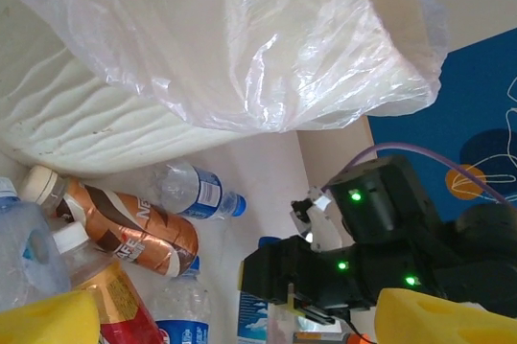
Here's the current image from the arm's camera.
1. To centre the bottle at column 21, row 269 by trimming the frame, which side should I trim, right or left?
right
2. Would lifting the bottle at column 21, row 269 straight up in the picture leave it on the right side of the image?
no
